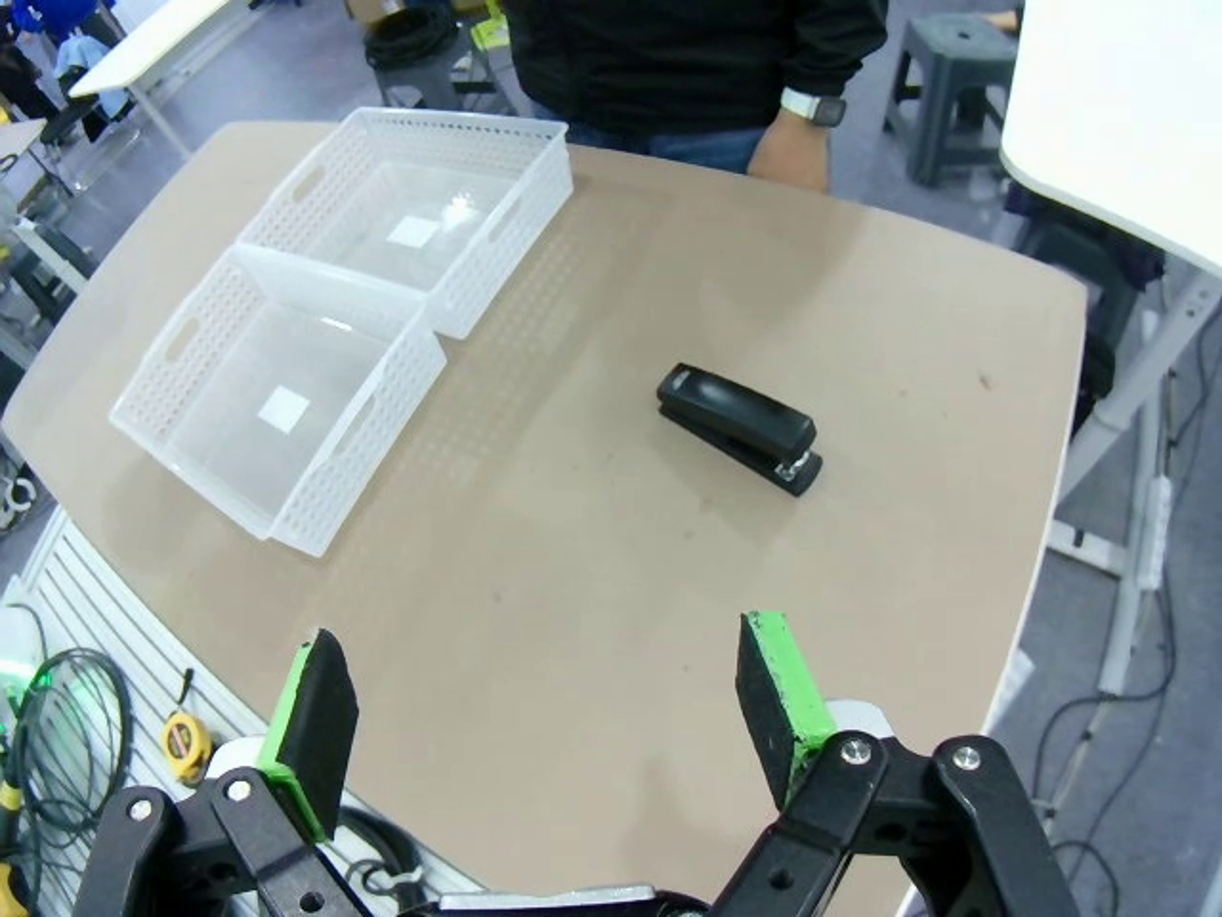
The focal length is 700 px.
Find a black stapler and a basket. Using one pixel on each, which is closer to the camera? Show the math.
Black stapler: pixel (753, 428), depth ≈ 42.1 cm
Basket: pixel (430, 201), depth ≈ 65.4 cm
Compare the depths: 42.1 < 65.4
Answer: black stapler
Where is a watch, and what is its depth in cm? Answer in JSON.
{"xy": [821, 109], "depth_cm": 56.4}
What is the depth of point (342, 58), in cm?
268.8
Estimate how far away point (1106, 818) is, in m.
0.973
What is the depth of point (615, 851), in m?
0.375
